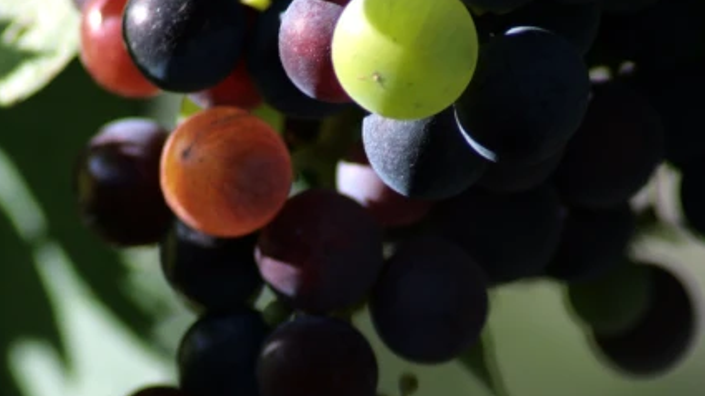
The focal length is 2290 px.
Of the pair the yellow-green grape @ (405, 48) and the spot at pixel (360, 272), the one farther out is the spot at pixel (360, 272).
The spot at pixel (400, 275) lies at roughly 24.4 cm from the camera.
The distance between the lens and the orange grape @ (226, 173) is 23.6 cm.
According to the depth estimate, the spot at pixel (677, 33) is 24.4 cm from the camera.
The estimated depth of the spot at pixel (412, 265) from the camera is 24.3 cm.
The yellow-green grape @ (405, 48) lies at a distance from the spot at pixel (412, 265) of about 3.9 cm.
